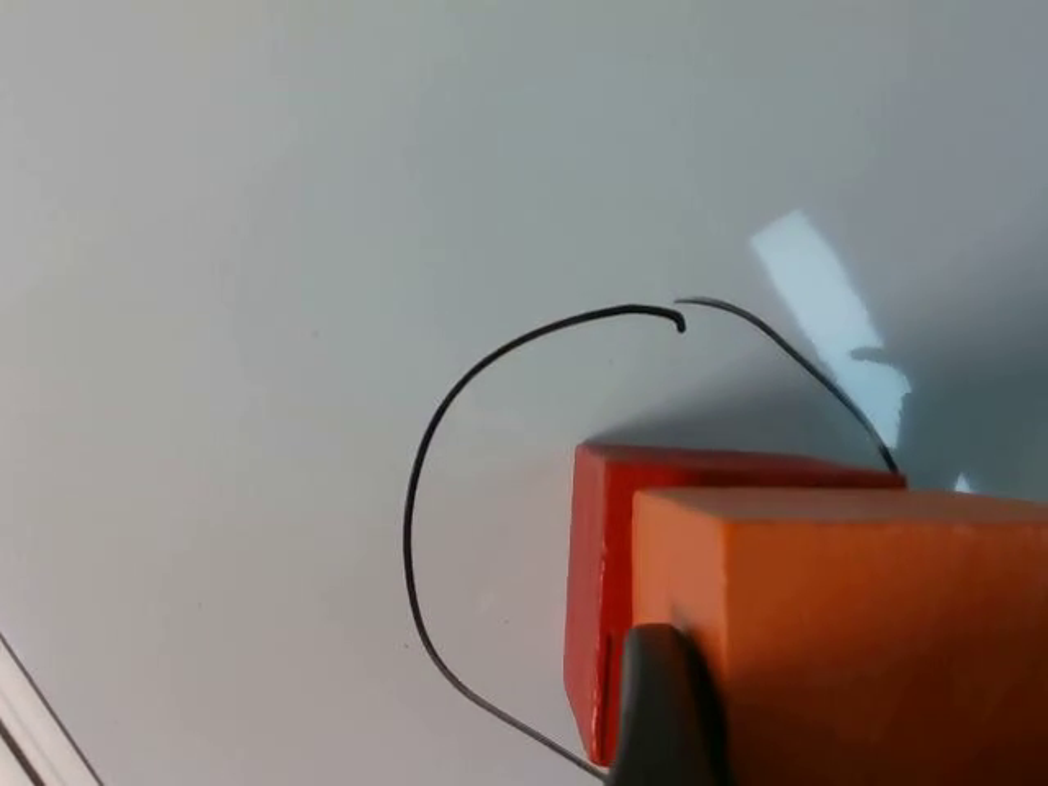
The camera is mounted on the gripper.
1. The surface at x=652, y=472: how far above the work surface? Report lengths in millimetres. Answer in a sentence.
It's 54 millimeters up.
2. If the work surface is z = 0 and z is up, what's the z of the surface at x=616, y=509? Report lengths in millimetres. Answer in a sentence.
Its height is 54 millimeters.
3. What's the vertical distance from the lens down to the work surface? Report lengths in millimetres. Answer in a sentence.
The camera is at 214 millimeters.
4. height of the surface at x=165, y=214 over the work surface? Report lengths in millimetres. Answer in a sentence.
Its height is 0 millimeters.
